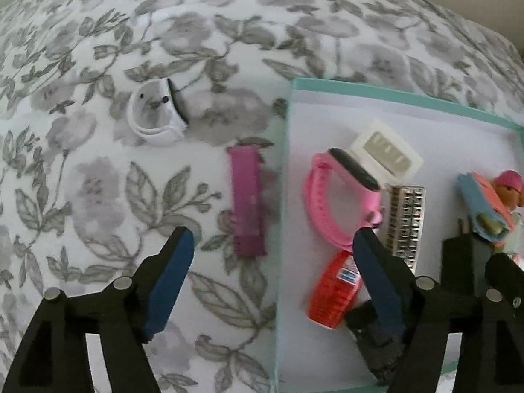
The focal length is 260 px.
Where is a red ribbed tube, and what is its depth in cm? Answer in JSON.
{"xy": [334, 289], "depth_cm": 14.9}
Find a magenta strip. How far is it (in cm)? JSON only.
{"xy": [247, 200], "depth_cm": 18.1}
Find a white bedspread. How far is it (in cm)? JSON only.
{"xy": [59, 168], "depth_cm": 18.6}
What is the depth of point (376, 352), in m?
0.126
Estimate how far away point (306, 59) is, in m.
0.234
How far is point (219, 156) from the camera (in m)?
0.198
